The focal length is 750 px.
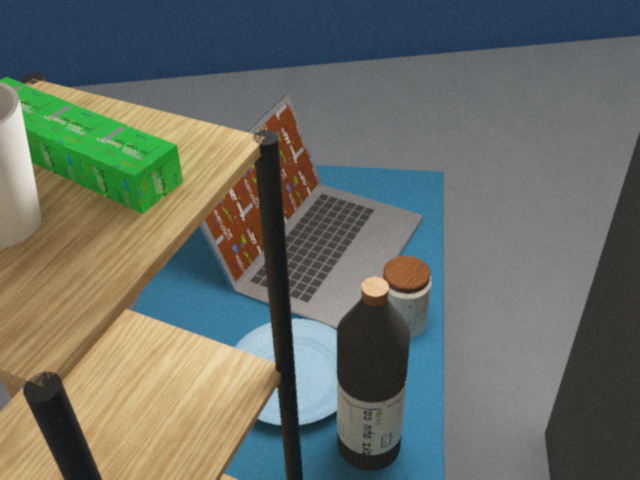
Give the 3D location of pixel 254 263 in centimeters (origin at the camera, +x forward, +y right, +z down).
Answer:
(129.2, -11.3, 4.1)

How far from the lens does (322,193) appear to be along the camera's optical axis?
1.44m

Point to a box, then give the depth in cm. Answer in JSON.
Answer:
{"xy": [97, 150], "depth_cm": 51.6}

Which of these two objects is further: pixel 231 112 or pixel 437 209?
pixel 231 112

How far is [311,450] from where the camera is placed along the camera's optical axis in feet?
3.40

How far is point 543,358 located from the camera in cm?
225.9

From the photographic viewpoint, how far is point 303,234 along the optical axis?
1349mm

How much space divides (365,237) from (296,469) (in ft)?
1.77

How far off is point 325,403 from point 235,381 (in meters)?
0.34

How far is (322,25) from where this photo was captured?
348.1 centimetres

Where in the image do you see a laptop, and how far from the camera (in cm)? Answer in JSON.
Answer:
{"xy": [316, 227], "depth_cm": 136.4}

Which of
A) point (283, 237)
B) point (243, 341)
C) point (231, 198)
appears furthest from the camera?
point (231, 198)

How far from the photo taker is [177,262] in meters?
1.32

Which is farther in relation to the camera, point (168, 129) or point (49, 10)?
point (49, 10)

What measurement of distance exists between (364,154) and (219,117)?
69.0cm

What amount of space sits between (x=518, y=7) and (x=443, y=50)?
1.304 ft

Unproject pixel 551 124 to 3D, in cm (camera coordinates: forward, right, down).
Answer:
(318.8, 98.6, -49.2)

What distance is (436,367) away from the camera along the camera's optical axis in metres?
1.14

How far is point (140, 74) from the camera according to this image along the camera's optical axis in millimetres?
3516
